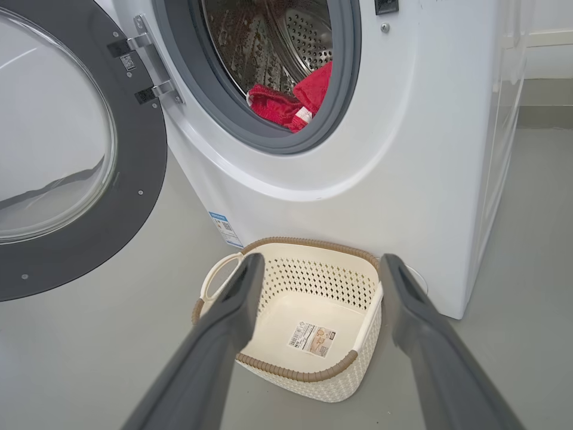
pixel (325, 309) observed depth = 55.7 centimeters
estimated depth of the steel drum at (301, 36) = 67.4 centimeters
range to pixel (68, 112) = 45.3 centimeters
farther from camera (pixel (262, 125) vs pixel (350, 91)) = pixel (262, 125)
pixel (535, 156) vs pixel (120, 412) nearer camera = pixel (120, 412)
